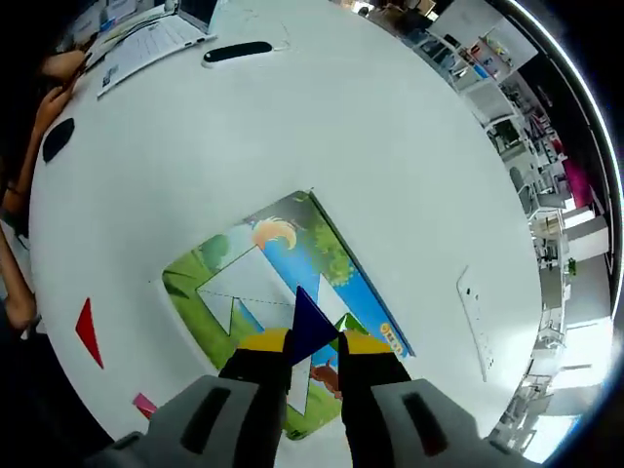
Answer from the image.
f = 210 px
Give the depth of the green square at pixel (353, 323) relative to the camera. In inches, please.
6.3 in or so.

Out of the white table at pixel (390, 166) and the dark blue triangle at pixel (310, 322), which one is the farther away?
The white table, by depth.

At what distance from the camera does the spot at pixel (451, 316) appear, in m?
Looks like 0.225 m.

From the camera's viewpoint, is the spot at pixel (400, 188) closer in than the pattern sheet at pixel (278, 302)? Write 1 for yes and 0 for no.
0

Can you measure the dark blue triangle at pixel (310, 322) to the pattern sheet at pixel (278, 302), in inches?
That's roughly 1.4 in.

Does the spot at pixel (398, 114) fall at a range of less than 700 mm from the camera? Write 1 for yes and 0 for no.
1

